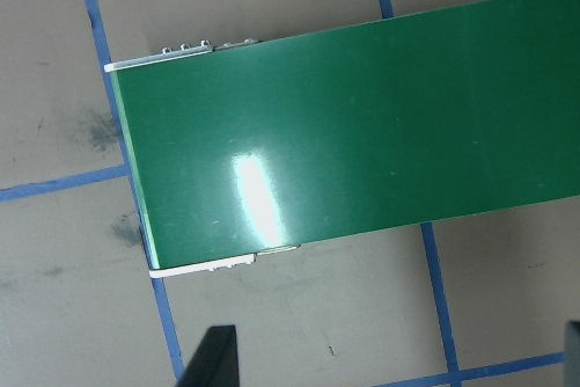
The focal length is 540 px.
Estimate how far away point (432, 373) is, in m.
0.477
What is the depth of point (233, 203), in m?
0.395
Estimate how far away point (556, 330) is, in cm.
47.1
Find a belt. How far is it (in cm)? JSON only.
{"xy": [445, 117], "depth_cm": 38.7}
